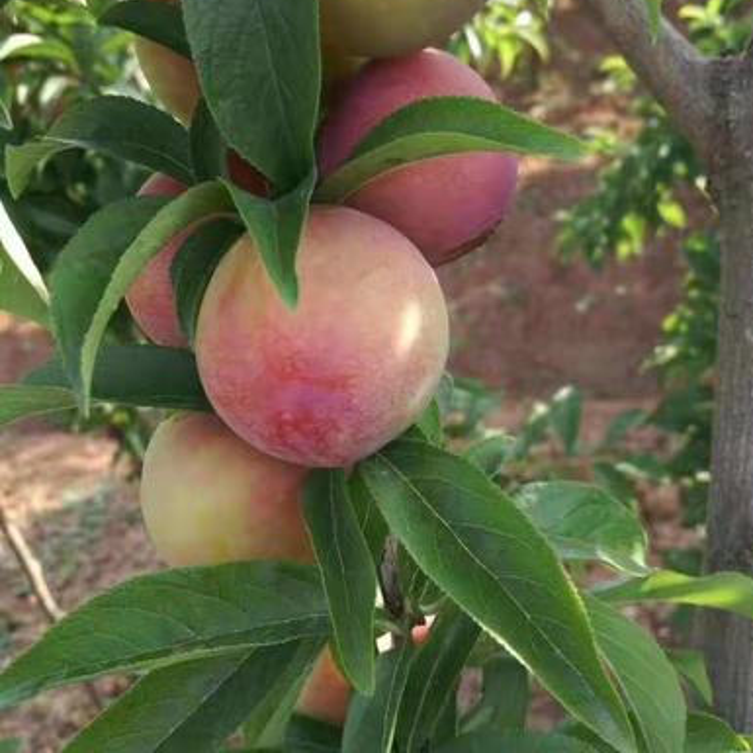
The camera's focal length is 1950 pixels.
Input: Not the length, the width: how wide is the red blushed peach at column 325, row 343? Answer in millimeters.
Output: About 58 millimeters
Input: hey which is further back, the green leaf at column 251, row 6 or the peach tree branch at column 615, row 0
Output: The peach tree branch
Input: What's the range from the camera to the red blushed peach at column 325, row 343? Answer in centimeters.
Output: About 43.4 centimeters
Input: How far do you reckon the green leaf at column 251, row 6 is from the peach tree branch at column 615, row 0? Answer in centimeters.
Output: About 22.3 centimeters
